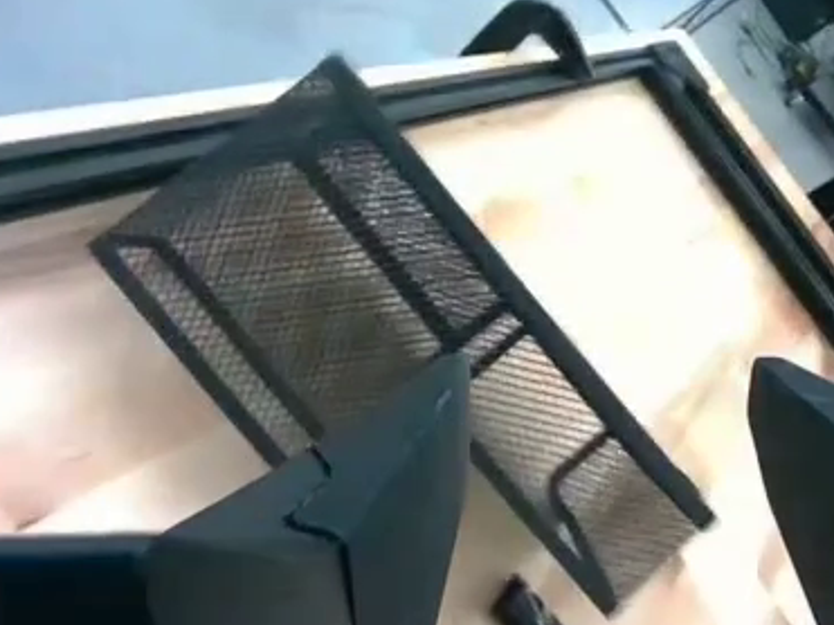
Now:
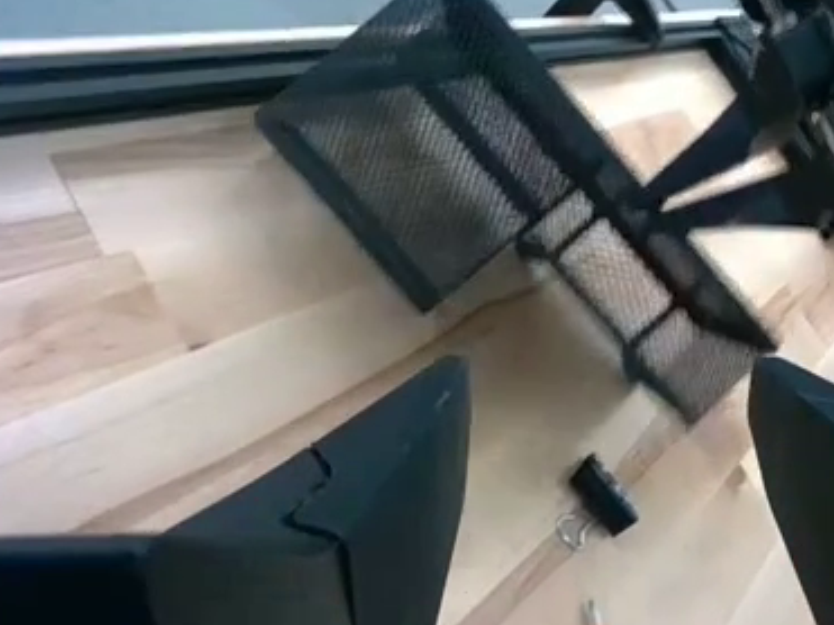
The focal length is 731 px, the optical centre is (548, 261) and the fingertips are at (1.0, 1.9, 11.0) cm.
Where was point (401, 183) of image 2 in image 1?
[279, 297]
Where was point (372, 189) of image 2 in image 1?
[245, 306]
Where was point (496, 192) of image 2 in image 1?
[402, 307]
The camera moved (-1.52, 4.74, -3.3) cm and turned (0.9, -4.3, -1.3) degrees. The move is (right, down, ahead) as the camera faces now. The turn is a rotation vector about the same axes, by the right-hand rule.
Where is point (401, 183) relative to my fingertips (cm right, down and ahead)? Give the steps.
Same point in image 1: (279, 297)
Lens distortion: small
Corrected for the turn = (279, 297) rotated by (-0.9, 4.3, 1.3) degrees = (339, 302)
Parallax in y = 302 - 183 = 119 px
Pixels from centre = 302 - 261 = 41 px
Depth = (focal length * move down - pixels from centre * move ahead) / parallax = (731 * 4.74 - 41 * (-3.3)) / 119 = (3464.94 - (-135.3)) / 119 = 3600.24 / 119 = 30.3 cm
Right of the camera = (x - centre x) * depth / focal length = (401 - 548) * 30.3 / 731 = -6.1 cm
Down from the camera = (y - centre y) * depth / focal length = (183 - 261) * 30.3 / 731 = -3.2 cm
From the fingertips = (right, down, depth) - fingertips = (-6.1, -3.2, 30.3) - (1.0, 1.9, 11.0) = (-7.1, -5.1, 19.3) cm
Between the fingers? no
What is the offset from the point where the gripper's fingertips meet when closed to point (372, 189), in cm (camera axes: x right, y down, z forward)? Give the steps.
Same point in image 1: (245, 306)
Lens distortion: small
Corrected for the turn = (245, 306) rotated by (-0.9, 4.3, 1.3) degrees = (306, 310)
Parallax in y = 310 - 189 = 121 px
Pixels from centre = 310 - 261 = 49 px
Depth = (focal length * move down - pixels from centre * move ahead) / parallax = (731 * 4.74 - 49 * (-3.3)) / 121 = (3464.94 - (-161.7)) / 121 = 3626.64 / 121 = 30.0 cm
Right of the camera = (x - centre x) * depth / focal length = (372 - 548) * 30.0 / 731 = -7.2 cm
Down from the camera = (y - centre y) * depth / focal length = (189 - 261) * 30.0 / 731 = -3.0 cm
From the fingertips = (right, down, depth) - fingertips = (-7.2, -3.0, 30.0) - (1.0, 1.9, 11.0) = (-8.2, -4.9, 19.0) cm
Between the fingers? no
